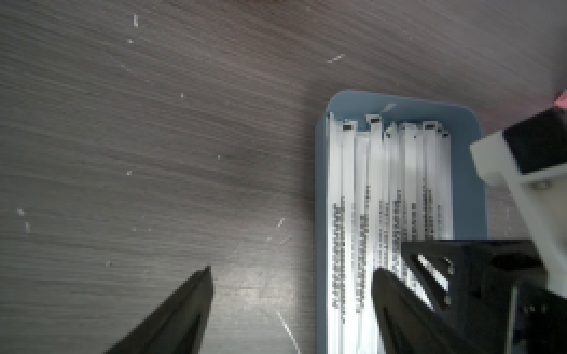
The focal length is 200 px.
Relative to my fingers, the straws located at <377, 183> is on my right.
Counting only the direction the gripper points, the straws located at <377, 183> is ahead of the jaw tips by 11.8 cm.
